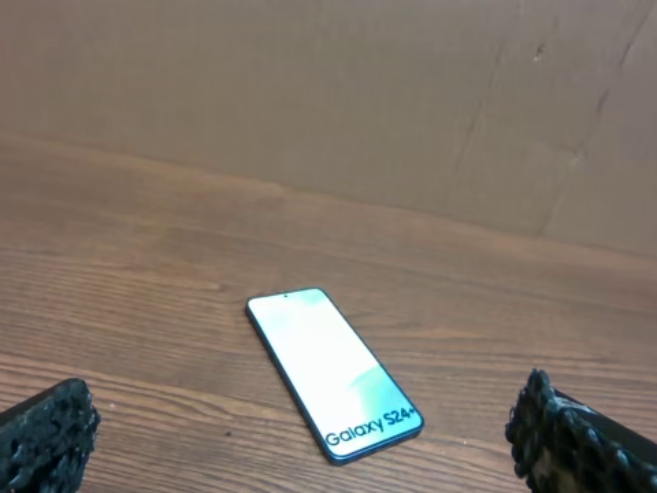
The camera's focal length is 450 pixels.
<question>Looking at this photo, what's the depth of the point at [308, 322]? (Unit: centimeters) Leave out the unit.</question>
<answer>36.3</answer>
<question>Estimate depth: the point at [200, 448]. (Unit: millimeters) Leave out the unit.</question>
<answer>258</answer>
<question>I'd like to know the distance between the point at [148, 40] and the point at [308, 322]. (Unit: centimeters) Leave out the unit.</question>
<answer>42.3</answer>
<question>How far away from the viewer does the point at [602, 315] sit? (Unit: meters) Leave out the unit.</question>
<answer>0.482</answer>
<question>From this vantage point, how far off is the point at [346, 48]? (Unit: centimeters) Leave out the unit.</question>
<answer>54.5</answer>
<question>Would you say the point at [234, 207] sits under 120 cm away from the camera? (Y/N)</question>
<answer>Y.</answer>
